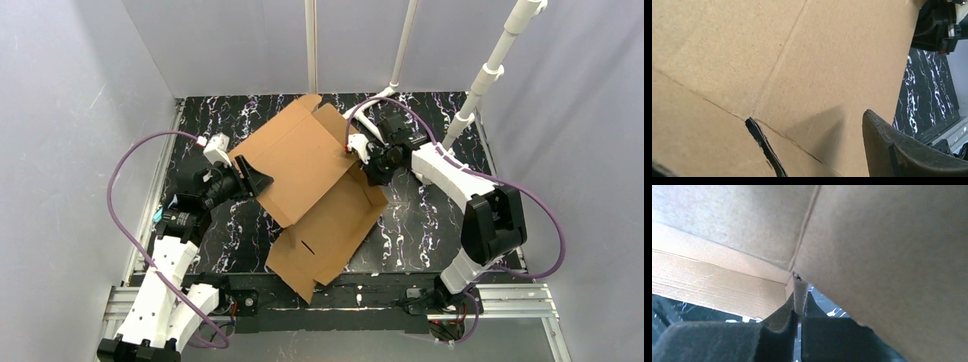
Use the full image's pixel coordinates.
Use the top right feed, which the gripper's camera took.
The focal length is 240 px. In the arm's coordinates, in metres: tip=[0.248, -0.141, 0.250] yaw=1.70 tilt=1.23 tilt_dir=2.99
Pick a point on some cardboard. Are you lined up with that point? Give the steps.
Cardboard: pixel (763, 31)
Spot straight below the gripper: (819, 113)
Gap right in the image ~ -0.045 m
Gap up in the image ~ 0.038 m
Image right, in the arm's axes = (cos(yaw), sin(yaw)) = (cos(1.70), sin(1.70)) = (-0.129, 0.992)
Image up, in the arm's axes = (-sin(yaw), cos(yaw)) = (-0.992, -0.129)
Move = gap right * image right + gap up * image up = -0.045 * (-0.129, 0.992) + 0.038 * (-0.992, -0.129) = (-0.032, -0.050) m
New position = tip + move = (0.248, -0.141) + (-0.032, -0.050) = (0.216, -0.191) m
Length of the move = sqrt((-0.032)**2 + (-0.050)**2) = 0.059 m
Lined up (within 0.02 m)? 0.059 >= 0.02, so no
